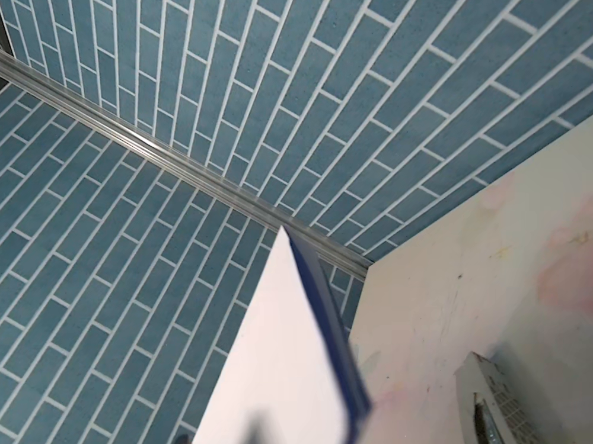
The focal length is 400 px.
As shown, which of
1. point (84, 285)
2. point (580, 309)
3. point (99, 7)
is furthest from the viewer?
point (84, 285)

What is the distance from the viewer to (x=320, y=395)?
0.232 ft

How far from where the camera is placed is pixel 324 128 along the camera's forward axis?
63.4 cm

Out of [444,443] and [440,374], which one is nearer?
[444,443]

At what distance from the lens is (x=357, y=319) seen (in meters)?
0.75

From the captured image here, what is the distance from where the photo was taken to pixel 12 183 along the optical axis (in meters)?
0.69

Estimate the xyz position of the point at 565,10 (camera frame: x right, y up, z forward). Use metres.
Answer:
(0.247, 0.188, 0.429)

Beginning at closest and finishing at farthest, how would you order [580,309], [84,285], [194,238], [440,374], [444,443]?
[580,309] → [444,443] → [440,374] → [84,285] → [194,238]

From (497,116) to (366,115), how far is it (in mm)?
155

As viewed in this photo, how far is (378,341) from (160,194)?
0.48 meters

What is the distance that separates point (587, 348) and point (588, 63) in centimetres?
27.7

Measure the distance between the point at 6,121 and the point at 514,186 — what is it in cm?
88.2

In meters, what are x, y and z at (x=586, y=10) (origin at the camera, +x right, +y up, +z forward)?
(0.262, 0.185, 0.425)

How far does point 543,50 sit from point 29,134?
2.759 ft

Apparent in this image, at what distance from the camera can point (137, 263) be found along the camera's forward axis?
721 mm

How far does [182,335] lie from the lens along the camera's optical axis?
0.70 metres

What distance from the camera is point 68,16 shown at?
62.9cm

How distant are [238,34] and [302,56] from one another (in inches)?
3.70

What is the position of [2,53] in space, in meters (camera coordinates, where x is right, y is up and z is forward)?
(-0.628, 0.337, 0.764)

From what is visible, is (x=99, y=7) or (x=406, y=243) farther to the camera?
(x=406, y=243)

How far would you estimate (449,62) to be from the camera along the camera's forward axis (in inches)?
19.63

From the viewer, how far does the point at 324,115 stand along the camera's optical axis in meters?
0.62
